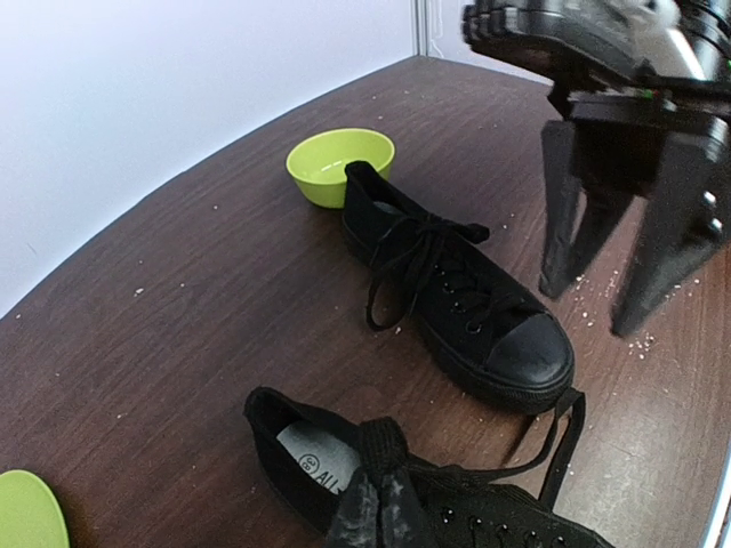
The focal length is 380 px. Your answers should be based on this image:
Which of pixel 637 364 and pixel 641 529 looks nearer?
pixel 641 529

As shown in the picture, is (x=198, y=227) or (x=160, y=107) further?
(x=160, y=107)

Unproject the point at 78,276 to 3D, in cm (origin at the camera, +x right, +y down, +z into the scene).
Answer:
(-36.7, -1.1, 37.9)

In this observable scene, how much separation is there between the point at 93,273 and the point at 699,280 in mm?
681

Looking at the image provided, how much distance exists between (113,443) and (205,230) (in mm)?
250

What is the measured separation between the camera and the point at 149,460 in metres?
0.24

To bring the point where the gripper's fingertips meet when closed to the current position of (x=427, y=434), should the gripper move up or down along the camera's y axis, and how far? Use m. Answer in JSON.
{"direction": "down", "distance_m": 0.046}

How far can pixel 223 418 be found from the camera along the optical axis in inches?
10.18

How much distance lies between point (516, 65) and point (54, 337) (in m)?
0.47

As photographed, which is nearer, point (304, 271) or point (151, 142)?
point (304, 271)

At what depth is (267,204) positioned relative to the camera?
422mm

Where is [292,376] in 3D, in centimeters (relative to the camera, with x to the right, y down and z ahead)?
(-6.2, 6.8, 27.9)

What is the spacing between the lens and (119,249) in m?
0.40

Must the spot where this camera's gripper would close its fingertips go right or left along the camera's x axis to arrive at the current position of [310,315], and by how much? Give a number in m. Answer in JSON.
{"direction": "left", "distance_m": 0.055}

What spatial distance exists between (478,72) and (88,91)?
68.1cm

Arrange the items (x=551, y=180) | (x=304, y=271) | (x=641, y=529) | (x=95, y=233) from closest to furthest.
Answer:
(x=551, y=180) → (x=641, y=529) → (x=304, y=271) → (x=95, y=233)

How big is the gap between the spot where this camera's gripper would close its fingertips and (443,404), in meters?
0.17

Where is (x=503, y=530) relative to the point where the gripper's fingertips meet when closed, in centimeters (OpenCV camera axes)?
(6.4, 7.2, 6.9)

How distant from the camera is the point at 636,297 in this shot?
0.385 feet

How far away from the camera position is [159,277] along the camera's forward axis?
14.23 inches

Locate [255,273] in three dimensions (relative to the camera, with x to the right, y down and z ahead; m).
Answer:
(-0.113, -0.012, 0.352)

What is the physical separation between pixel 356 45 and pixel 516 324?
2.224 ft

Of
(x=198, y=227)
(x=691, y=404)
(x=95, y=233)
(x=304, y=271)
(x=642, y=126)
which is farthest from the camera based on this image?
(x=95, y=233)

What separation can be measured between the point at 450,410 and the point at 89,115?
1.769ft

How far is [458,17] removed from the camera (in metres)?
0.71

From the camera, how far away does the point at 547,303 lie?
30.2 centimetres

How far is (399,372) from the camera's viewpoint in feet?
0.90
